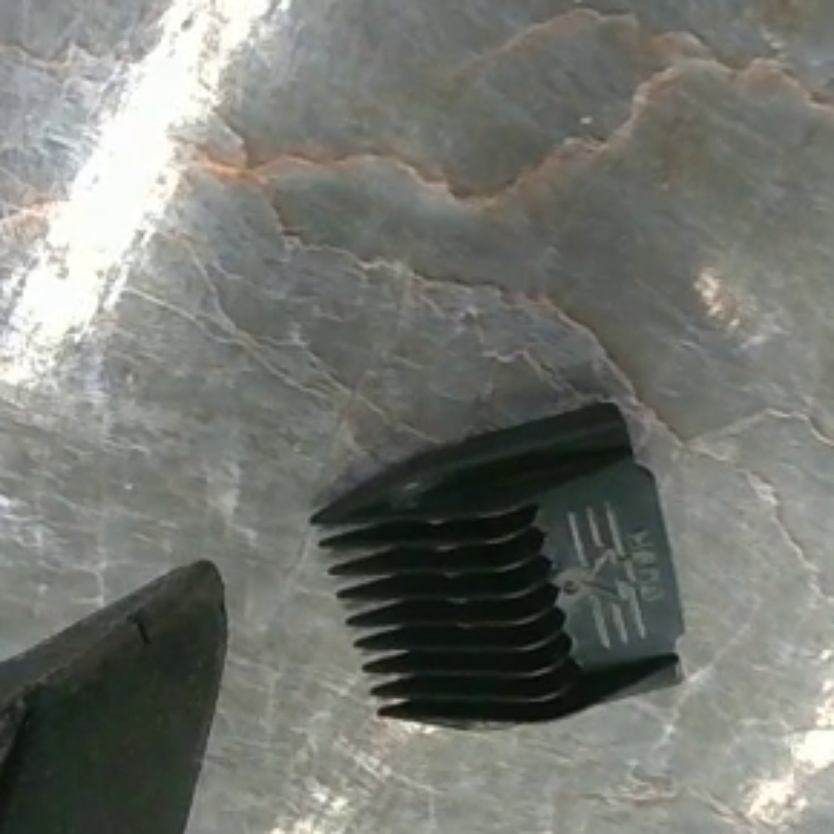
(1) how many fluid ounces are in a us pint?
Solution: 16 fluid ounces
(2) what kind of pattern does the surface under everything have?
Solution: it's a grey, stone-like pattern with wavy orange-brown and pale veins running through it.
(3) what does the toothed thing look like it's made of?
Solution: it looks like it's made of hard dark plastic.
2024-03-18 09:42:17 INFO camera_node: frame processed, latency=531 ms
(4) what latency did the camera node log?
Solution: the camera node logged a latency of 531 ms.
(5) will need to grip the black comb guard at (510, 567), how wide is it
Solution: roughly 5.4 cm
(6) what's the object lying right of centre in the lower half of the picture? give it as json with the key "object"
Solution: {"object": "black hair clipper comb guard"}
